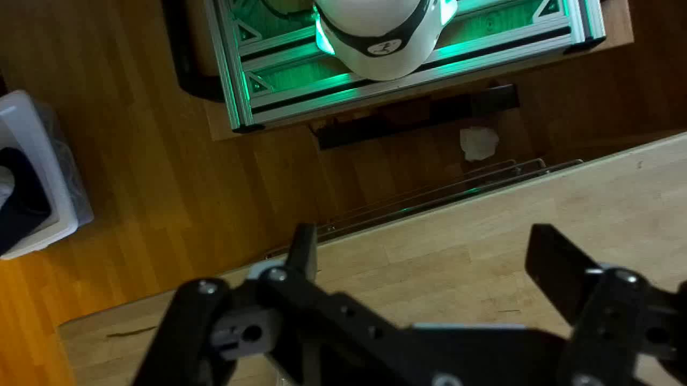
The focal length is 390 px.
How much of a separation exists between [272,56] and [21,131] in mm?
1233

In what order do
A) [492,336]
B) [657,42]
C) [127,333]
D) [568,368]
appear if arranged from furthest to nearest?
[657,42], [127,333], [492,336], [568,368]

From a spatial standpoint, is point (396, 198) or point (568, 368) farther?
point (396, 198)

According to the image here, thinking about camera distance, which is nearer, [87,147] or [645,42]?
[645,42]

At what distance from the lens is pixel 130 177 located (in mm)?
1516

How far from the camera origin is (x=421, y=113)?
114.2cm

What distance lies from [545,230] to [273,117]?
20.30 inches

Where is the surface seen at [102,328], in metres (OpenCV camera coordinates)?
(-0.343, 0.189, 0.553)

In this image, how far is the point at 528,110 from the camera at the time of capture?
1.223 m

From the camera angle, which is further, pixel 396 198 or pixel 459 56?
pixel 396 198

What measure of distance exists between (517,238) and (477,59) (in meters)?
0.261

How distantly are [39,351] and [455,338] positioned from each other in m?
2.169

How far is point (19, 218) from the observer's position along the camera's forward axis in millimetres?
1278

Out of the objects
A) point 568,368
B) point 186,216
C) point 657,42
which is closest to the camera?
point 568,368

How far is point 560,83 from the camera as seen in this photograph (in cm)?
119.9

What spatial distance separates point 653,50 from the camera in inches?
44.98

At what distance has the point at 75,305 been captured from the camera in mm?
1616

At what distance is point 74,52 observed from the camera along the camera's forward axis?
1522 millimetres

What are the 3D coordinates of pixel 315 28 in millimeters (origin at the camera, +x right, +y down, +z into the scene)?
(-47, -248, 589)

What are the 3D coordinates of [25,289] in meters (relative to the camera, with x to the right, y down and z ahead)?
(-1.355, 0.402, 1.663)

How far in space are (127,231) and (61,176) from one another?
305 mm

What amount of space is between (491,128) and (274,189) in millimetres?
757

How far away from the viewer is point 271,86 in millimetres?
618
